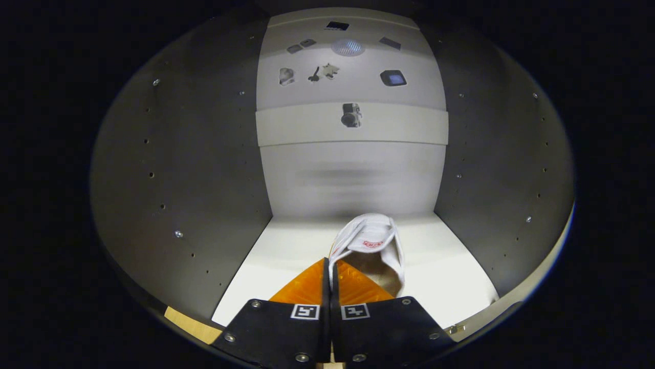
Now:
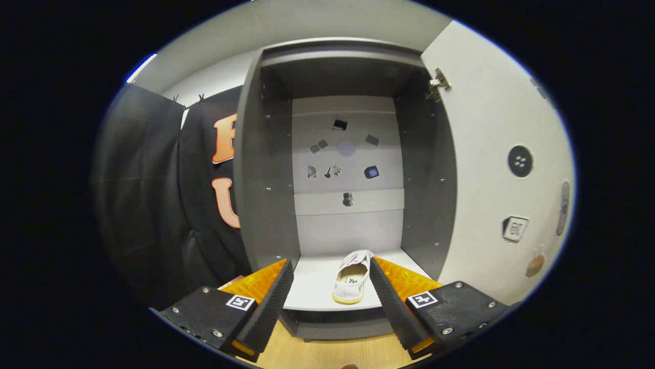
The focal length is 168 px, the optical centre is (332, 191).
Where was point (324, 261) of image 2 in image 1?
[305, 232]
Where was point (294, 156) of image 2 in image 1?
[261, 62]
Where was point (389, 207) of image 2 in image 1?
[423, 138]
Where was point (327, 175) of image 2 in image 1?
[314, 78]
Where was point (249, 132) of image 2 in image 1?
out of view
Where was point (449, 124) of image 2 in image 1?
out of view
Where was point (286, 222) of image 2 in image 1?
[226, 154]
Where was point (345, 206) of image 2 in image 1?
[346, 127]
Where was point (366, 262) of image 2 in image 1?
[386, 247]
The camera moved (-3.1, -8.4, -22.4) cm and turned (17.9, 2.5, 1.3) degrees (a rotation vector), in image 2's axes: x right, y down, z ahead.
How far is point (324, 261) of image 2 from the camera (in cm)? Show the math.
In image 1: (305, 232)
Lens distortion: too large to triangulate
Depth by eye ~ 47.2 cm
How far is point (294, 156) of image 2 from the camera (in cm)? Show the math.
In image 1: (261, 62)
Lens distortion: too large to triangulate
Depth by eye ~ 49.5 cm
